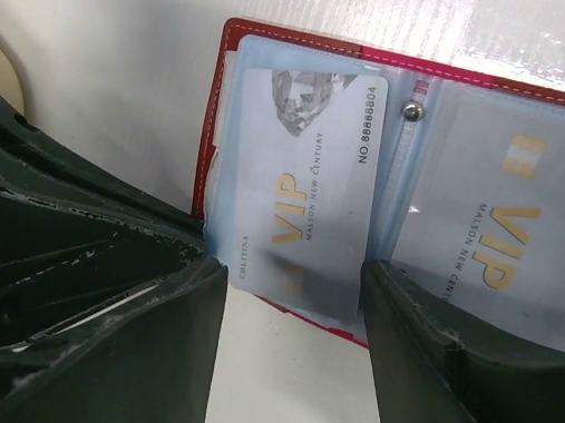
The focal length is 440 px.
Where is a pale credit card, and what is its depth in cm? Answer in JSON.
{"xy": [311, 125], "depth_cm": 15.2}
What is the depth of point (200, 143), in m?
0.183
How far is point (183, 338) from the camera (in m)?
0.098
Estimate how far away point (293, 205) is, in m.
0.159
